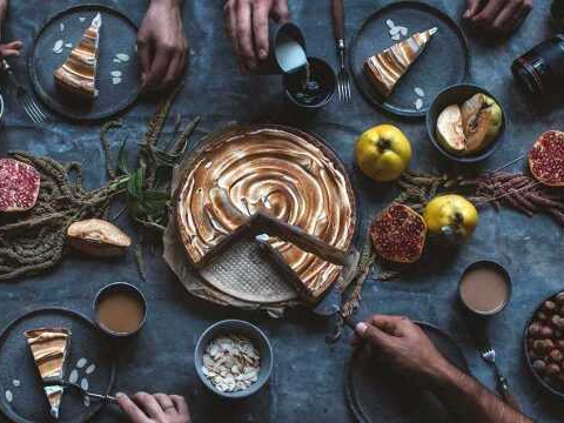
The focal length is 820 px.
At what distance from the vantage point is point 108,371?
239 cm

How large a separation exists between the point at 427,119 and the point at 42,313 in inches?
51.4

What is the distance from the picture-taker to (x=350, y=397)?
7.91 ft

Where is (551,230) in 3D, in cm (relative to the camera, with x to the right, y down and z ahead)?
(84, 6, 258)

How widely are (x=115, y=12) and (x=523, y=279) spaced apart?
153 cm

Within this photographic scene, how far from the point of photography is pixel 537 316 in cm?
246

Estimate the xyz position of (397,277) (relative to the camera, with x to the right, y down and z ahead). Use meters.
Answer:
(0.35, 0.20, 2.51)

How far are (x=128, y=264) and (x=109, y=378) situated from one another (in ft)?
1.12

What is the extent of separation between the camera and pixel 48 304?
7.98 feet

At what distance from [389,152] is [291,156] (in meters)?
0.30

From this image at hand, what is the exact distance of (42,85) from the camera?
2565 millimetres

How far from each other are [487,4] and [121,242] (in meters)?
1.39

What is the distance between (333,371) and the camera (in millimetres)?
2438

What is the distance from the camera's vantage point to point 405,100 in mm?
2637

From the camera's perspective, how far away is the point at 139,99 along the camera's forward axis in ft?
8.46

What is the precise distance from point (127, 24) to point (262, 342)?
1.10 m

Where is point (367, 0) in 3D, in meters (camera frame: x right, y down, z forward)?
(0.28, -0.69, 2.70)

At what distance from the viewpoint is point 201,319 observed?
245 centimetres
